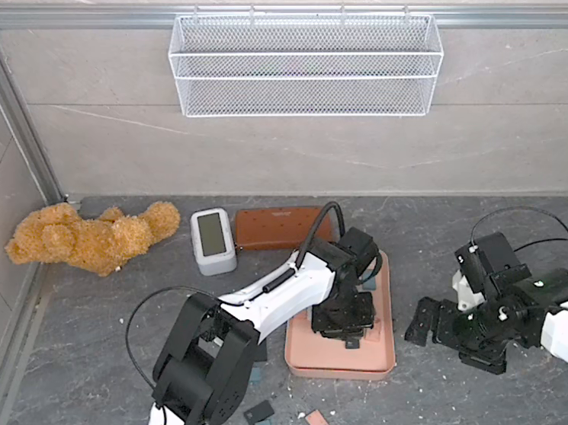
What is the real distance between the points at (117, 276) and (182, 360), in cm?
53.2
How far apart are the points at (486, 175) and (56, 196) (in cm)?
95.2
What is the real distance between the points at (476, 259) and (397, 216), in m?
0.525
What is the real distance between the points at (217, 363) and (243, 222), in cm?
59.7
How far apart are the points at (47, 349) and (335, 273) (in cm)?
58.3
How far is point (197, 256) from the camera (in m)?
1.082
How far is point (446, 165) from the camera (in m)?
1.207
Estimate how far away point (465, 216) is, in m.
1.206
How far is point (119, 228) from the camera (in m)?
0.968
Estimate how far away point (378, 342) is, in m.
1.002
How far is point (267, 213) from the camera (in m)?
1.174
